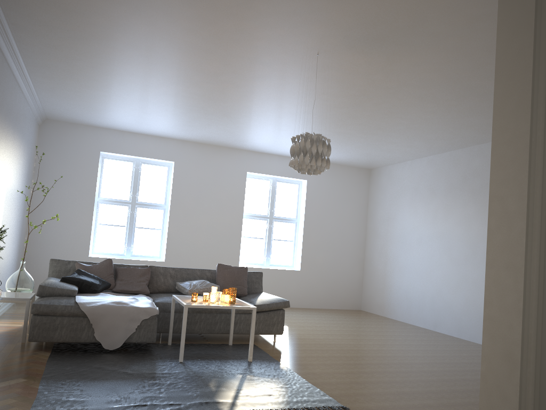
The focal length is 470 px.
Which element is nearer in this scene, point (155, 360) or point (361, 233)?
point (155, 360)

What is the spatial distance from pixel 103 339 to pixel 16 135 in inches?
114

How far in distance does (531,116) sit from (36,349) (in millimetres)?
4255

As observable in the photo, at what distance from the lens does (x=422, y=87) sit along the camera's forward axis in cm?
474

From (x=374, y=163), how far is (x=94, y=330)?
6.05 meters

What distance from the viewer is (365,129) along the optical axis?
21.4 ft

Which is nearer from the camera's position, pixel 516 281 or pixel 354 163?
pixel 516 281

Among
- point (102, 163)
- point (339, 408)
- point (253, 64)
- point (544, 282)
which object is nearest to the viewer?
point (544, 282)

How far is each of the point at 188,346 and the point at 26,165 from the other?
3751 millimetres

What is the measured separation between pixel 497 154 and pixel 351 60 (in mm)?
2971

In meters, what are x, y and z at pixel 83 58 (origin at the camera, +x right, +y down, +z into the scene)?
(-1.89, -1.53, 4.72)

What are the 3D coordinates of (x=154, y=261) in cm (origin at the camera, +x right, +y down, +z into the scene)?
(-198, 82, 793)

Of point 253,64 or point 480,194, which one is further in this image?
point 480,194

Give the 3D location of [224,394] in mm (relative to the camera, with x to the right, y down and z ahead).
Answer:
(-345, 1289, 3346)

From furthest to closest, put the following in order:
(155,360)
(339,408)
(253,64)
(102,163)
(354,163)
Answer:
(354,163)
(102,163)
(253,64)
(155,360)
(339,408)

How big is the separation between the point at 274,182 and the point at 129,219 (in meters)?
2.74

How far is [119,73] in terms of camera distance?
5057mm

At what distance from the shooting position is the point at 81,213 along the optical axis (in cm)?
756

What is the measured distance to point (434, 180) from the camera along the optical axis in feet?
25.1

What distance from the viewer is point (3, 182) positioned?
5.14 meters

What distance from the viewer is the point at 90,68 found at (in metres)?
4.98

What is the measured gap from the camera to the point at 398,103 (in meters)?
5.29

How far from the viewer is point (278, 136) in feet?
24.0
